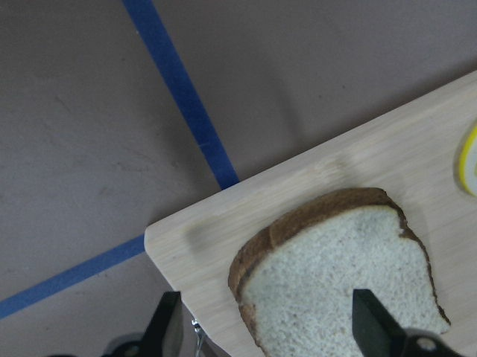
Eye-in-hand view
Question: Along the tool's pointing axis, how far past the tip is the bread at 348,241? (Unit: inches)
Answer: 0.4 in.

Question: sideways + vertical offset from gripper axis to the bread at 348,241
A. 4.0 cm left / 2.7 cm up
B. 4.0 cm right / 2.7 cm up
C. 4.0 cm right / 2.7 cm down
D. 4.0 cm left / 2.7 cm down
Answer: B

